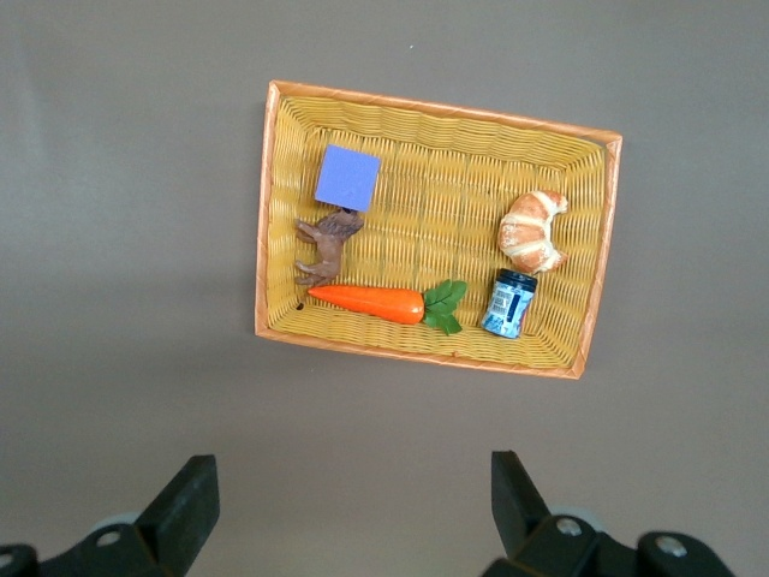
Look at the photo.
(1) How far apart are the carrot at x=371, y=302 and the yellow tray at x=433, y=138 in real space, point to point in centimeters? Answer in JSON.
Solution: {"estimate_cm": 20.6}
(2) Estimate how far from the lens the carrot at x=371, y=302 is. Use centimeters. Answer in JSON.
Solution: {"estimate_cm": 56.6}
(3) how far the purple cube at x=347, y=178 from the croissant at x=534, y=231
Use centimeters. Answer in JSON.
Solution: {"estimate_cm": 22.2}
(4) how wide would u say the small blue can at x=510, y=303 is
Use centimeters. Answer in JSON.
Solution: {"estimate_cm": 4.5}
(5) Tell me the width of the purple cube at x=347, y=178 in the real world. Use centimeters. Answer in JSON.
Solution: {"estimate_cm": 6.2}
